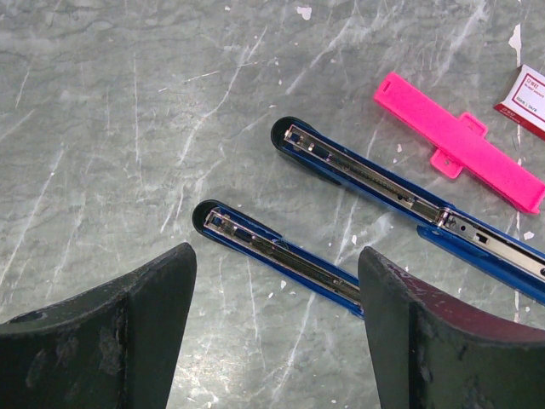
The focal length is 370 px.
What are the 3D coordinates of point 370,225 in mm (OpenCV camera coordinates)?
(80, 17, 293)

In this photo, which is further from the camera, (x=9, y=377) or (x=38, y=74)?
(x=38, y=74)

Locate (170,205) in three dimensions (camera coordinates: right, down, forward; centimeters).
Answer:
(-8.1, 0.1, 29.8)

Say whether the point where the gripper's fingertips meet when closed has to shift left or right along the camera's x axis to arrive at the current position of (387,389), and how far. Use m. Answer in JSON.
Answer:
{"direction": "right", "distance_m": 0.031}

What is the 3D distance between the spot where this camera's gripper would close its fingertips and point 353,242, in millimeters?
157

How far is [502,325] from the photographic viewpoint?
2.77 inches

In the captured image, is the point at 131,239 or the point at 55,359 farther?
the point at 131,239

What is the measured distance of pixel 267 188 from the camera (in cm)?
29.6

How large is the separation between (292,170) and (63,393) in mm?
243

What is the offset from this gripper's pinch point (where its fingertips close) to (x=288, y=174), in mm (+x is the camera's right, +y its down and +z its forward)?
(11, -43, 147)

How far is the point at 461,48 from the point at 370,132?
0.344 ft

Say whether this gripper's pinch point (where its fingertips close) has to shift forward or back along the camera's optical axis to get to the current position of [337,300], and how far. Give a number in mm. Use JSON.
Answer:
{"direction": "forward", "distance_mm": 126}

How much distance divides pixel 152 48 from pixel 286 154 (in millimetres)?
138

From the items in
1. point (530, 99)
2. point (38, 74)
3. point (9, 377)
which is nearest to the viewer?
point (9, 377)

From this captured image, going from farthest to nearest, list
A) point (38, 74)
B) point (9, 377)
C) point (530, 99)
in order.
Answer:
1. point (38, 74)
2. point (530, 99)
3. point (9, 377)

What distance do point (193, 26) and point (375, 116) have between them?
165 mm

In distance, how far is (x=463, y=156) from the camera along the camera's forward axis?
27.6cm

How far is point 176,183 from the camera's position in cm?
29.8

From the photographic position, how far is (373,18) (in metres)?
0.298

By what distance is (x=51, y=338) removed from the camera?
0.062 metres

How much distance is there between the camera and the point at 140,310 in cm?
9.6

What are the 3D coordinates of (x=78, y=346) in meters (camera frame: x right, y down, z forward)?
(-0.036, 0.026, 0.070)

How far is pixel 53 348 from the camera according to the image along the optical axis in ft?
0.205

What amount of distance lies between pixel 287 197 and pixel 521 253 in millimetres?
182

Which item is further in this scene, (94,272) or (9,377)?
(94,272)

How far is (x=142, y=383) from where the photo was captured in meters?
0.099

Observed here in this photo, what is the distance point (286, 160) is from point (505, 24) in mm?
216
